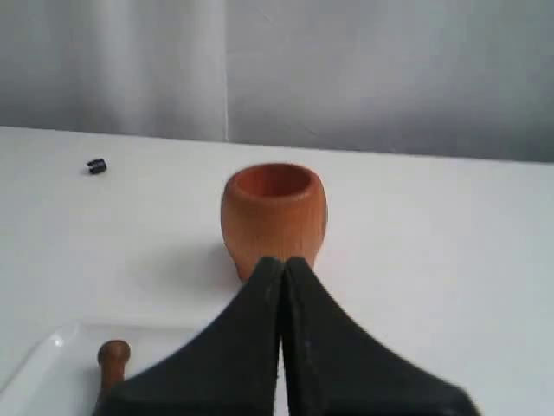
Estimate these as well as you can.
Query: I need to know which is nearer the camera, pixel (x=157, y=276) or pixel (x=86, y=233).
Result: pixel (x=157, y=276)
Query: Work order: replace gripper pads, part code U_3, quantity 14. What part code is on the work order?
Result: The part code on the work order is U_3.
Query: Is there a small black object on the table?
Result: Yes, a small black object lies on the table at the left.
Query: depth of the mortar located at (x=273, y=212)
A rough figure will do.
Result: roughly 14 inches
Query: Any idea how far the mortar located at (x=273, y=212) is from pixel (x=314, y=230)? A rough figure will do.
Result: roughly 2 inches
Query: What is the depth value of pixel (x=517, y=22)? A rough figure will do.
Result: roughly 28 inches
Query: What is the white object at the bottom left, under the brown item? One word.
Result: Tray
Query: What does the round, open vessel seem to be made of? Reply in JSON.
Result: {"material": "wood"}
